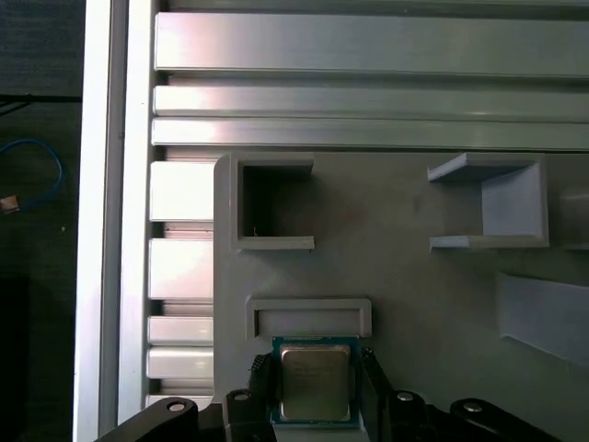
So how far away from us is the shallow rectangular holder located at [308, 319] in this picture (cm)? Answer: 17.0
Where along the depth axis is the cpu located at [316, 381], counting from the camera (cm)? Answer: 14.8
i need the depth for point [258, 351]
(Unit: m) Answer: 0.173
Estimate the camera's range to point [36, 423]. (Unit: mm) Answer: 991
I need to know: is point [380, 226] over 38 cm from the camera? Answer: no
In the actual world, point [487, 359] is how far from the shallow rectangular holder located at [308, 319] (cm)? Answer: 9.3
